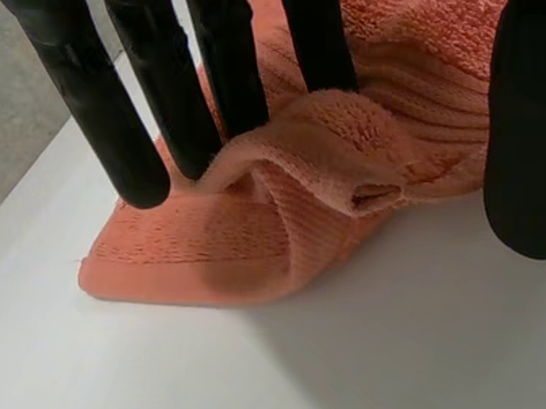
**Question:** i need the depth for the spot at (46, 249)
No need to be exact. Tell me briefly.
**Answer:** 13 inches.

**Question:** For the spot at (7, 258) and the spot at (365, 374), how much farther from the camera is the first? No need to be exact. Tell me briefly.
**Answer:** 10 inches behind.

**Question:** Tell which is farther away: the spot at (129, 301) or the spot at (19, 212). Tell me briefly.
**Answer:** The spot at (19, 212), by depth.

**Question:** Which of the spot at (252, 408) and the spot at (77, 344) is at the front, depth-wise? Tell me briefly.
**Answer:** The closer one is the spot at (252, 408).

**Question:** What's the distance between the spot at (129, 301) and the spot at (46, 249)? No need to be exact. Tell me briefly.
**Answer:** Just about 6 inches.

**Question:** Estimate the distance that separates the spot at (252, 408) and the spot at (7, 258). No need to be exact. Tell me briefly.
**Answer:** My estimate is 12 inches.

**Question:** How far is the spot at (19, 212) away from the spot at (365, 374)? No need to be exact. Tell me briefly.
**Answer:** roughly 16 inches

